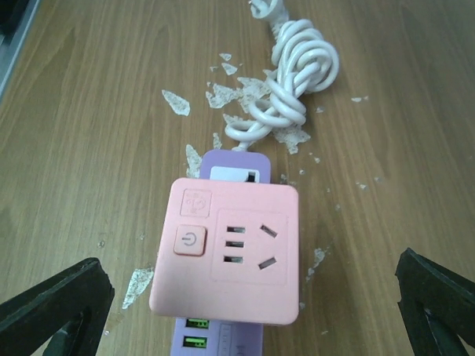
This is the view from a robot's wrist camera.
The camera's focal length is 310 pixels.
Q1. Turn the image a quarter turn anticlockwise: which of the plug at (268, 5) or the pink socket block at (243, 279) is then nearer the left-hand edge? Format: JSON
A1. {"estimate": "the plug"}

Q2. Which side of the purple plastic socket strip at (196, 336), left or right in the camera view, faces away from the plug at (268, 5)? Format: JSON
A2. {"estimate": "left"}

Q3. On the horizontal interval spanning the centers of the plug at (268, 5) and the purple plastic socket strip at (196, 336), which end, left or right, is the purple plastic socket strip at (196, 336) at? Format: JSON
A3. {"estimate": "left"}

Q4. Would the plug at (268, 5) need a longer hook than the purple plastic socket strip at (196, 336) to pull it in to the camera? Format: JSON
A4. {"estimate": "yes"}

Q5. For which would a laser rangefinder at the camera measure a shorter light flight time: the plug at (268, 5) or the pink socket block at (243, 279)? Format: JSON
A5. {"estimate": "the pink socket block"}

